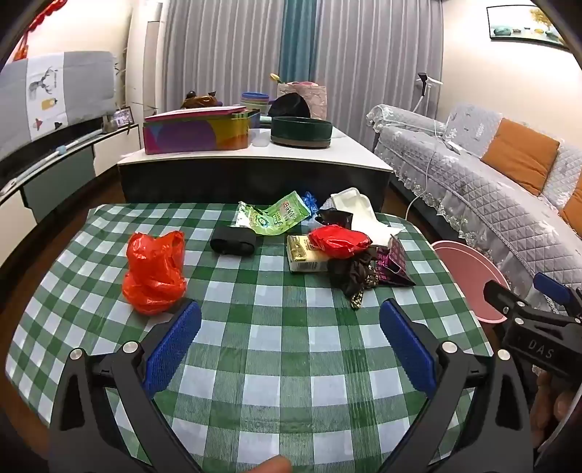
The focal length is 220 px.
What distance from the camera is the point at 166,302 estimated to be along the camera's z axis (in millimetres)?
196

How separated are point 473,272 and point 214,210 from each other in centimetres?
62.3

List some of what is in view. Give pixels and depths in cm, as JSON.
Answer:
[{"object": "red packet", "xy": [338, 241], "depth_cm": 25.0}, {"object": "cream box", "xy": [304, 260], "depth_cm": 27.8}, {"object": "purple printed packet", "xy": [393, 264], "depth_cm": 27.9}, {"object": "black roll", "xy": [233, 245], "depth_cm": 29.6}, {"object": "orange plastic bag", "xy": [155, 273], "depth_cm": 18.6}, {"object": "green foil wrapper", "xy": [271, 217], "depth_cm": 38.0}]

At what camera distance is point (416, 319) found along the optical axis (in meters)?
0.232

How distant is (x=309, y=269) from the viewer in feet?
0.939

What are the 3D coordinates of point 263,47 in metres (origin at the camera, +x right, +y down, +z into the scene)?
(-0.260, -1.802, 1.546)

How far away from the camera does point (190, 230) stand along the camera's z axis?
0.349m

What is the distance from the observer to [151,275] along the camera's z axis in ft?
0.604

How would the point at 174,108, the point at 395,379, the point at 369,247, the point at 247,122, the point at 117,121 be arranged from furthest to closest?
the point at 174,108 → the point at 117,121 → the point at 247,122 → the point at 369,247 → the point at 395,379

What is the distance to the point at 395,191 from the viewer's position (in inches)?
54.57

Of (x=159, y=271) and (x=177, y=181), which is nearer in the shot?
(x=159, y=271)

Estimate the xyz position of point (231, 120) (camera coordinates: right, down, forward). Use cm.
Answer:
(-11.2, -22.0, 37.2)

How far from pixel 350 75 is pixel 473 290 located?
217.2 cm

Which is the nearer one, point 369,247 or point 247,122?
point 369,247

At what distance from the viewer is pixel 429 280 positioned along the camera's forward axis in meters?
0.290

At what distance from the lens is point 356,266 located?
9.89 inches

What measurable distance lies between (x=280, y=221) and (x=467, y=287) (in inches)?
19.98

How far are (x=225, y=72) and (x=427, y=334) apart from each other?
7.892 ft
